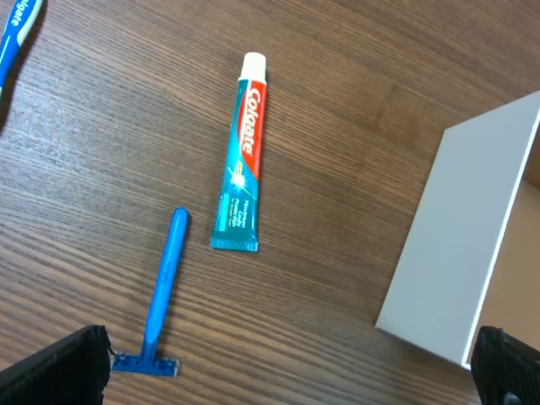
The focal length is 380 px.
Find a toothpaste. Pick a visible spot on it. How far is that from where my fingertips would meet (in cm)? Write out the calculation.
Where the fingertips would meet: pixel (289, 345), depth ≈ 9.5 cm
Toothpaste: pixel (235, 237), depth ≈ 27.1 cm
Forward = object depth − fingertip depth = 27.1 − 9.5 = 17.6 cm
Right of the fingertips ≈ -4.1 cm
Down from the fingertips ≈ -1.5 cm
Straight-line distance = √(forward² + right² + down²) = √(17.6² + (-4.1)² + (-1.5)²) = 18.1 cm
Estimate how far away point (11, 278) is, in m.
0.238
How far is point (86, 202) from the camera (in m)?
0.254
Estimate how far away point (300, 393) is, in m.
0.284
